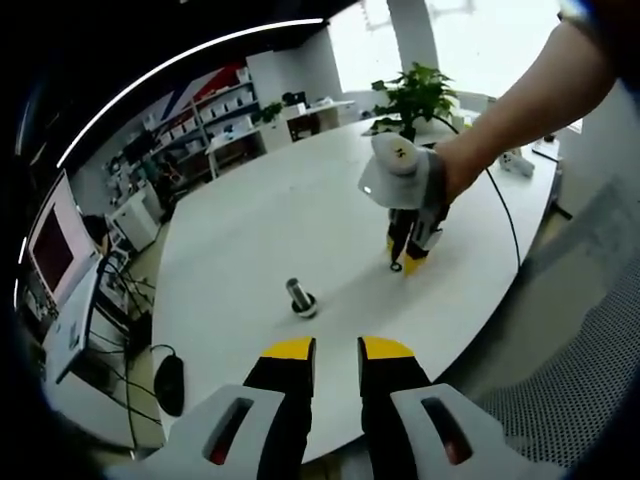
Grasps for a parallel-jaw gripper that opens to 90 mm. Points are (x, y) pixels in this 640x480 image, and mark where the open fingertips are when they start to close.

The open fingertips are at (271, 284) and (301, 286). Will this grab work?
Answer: No

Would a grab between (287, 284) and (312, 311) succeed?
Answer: Yes

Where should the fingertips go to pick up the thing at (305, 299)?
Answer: [[287, 305], [312, 290]]

